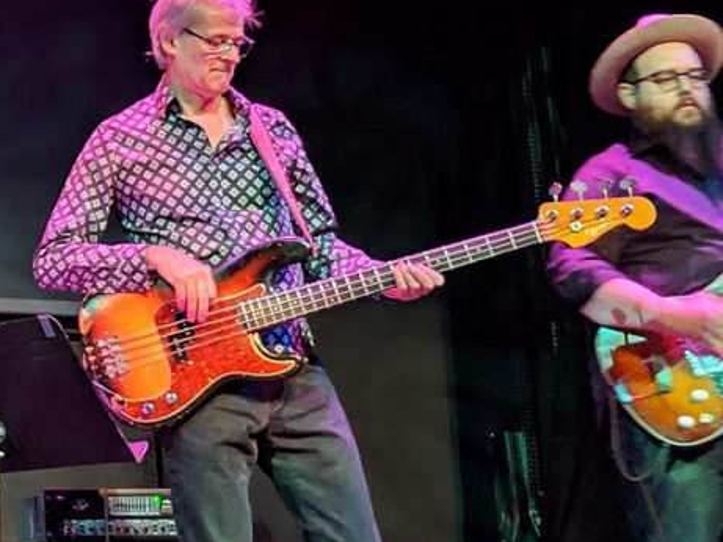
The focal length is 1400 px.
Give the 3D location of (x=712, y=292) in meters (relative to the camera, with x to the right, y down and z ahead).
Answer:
(0.91, 0.06, 3.70)

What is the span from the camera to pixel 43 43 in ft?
18.8

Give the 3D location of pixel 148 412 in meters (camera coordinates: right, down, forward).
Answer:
(-0.52, 0.34, 3.36)

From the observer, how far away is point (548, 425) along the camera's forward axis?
588 cm

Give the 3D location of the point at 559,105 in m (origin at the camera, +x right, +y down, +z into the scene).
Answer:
(0.83, -0.69, 5.95)

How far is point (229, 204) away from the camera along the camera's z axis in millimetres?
3599

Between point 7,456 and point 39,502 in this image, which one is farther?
point 39,502

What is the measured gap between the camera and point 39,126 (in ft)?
18.6

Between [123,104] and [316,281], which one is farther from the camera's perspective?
[123,104]

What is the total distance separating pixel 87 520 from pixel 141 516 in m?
0.18

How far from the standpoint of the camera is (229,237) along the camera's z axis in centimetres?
354

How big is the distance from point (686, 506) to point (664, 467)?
0.39 feet

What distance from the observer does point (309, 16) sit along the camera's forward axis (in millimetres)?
6320

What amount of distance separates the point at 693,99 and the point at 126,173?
1587 millimetres

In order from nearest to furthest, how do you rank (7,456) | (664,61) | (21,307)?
1. (7,456)
2. (664,61)
3. (21,307)

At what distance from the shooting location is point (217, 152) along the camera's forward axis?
3646 millimetres

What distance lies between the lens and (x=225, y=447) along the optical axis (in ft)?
10.9

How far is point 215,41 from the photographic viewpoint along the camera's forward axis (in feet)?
12.0

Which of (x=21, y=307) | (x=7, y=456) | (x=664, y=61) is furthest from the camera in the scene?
(x=21, y=307)

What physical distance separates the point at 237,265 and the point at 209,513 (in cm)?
62

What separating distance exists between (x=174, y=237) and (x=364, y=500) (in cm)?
82

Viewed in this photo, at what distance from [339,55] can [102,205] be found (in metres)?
2.91

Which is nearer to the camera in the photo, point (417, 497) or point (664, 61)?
point (664, 61)
